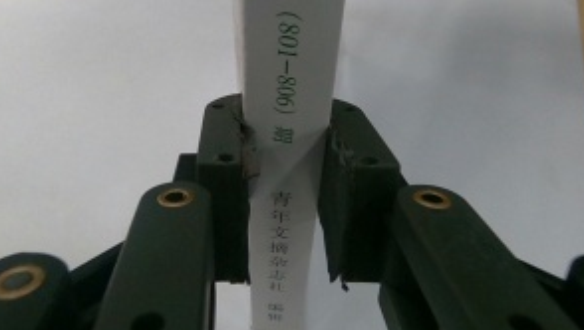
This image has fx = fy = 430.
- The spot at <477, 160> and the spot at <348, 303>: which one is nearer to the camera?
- The spot at <348, 303>
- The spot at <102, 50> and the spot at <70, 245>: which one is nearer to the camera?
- The spot at <70, 245>
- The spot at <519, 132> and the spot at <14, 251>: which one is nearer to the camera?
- The spot at <14, 251>
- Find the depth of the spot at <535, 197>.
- 205 millimetres
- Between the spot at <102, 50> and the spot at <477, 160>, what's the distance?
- 224 millimetres
